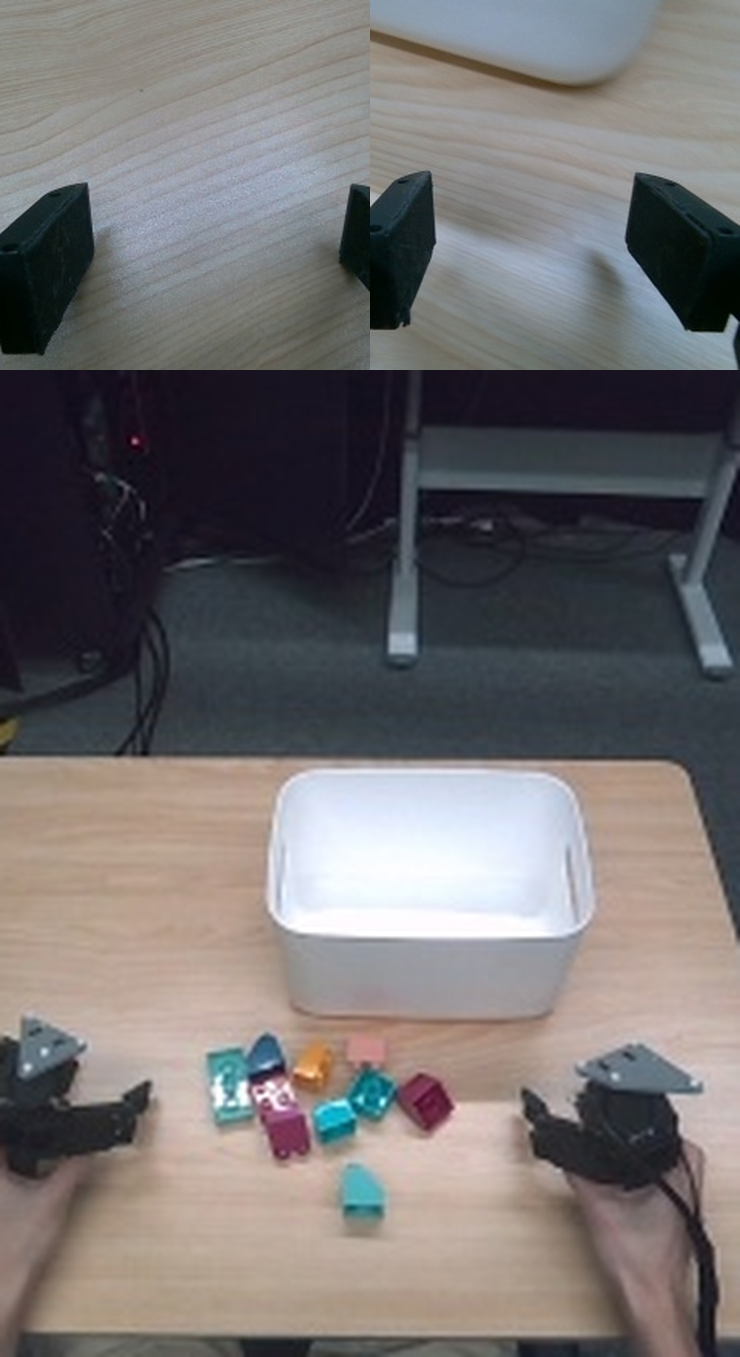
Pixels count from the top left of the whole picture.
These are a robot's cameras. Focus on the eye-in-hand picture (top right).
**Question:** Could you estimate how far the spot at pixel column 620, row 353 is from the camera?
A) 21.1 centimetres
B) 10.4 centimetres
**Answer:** B) 10.4 centimetres

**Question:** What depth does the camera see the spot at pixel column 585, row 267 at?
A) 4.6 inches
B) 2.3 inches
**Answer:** A) 4.6 inches

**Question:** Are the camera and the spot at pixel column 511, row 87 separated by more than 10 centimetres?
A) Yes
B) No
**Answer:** A) Yes

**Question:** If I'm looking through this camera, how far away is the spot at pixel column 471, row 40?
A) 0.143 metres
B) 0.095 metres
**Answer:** A) 0.143 metres

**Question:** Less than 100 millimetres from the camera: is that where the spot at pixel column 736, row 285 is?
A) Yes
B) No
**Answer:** A) Yes

